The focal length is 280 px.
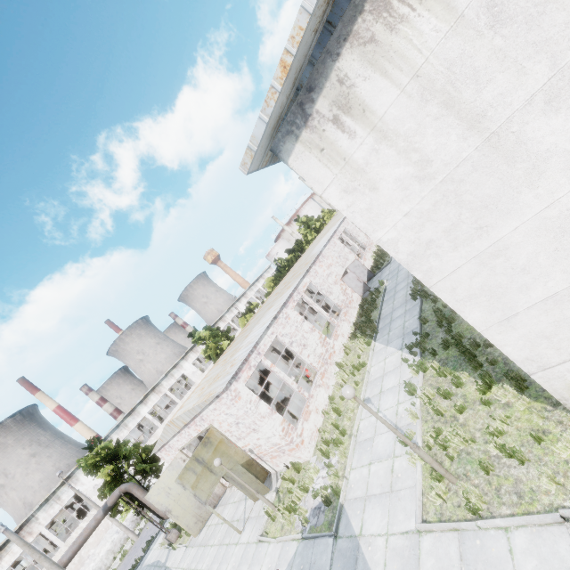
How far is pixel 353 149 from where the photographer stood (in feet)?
15.9

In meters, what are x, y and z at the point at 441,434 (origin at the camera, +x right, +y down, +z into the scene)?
(4.36, 4.16, 7.95)

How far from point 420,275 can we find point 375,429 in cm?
742

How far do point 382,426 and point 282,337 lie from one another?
713cm

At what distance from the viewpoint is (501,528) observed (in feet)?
17.7

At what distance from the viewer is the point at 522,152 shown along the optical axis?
13.3 ft

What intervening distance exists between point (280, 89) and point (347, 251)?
2352 cm

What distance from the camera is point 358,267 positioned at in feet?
80.8

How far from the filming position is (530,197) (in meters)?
4.25

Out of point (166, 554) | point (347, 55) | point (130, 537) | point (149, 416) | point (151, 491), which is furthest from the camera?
point (149, 416)

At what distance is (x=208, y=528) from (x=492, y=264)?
20.1 meters

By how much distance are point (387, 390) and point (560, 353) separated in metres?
7.02

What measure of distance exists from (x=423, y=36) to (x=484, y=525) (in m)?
8.50

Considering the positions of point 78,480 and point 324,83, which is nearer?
point 324,83

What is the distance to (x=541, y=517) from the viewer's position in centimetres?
494

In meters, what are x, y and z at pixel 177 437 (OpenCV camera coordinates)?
(-6.45, 9.19, 17.14)

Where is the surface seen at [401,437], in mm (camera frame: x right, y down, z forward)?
(2713, 3565, 6652)

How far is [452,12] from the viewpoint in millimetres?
3635

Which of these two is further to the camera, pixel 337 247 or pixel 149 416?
pixel 149 416

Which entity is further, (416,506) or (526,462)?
(416,506)

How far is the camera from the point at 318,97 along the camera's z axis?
465 cm

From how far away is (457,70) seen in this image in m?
3.88

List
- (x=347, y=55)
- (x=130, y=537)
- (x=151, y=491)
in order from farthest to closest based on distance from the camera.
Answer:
(x=130, y=537), (x=151, y=491), (x=347, y=55)
